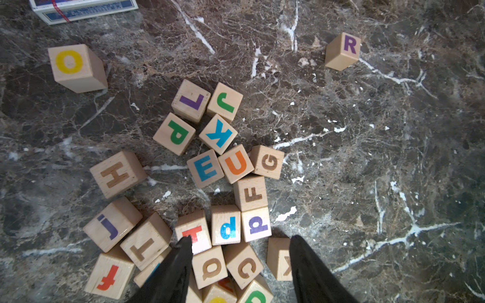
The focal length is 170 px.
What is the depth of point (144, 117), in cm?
18.7
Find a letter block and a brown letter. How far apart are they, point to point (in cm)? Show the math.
Letter block: at (78, 68), depth ≈ 15.2 cm
Brown letter: at (118, 179), depth ≈ 15.2 cm
Gap across the image ≈ 9.9 cm
Depth gap = 15.2 - 15.2 = 0.0 cm
Total distance = sqrt(gap across the image^2 + depth gap^2) = sqrt(9.9^2 + 0.0^2) = 9.9 cm
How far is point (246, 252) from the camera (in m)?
0.171
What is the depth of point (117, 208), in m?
0.152
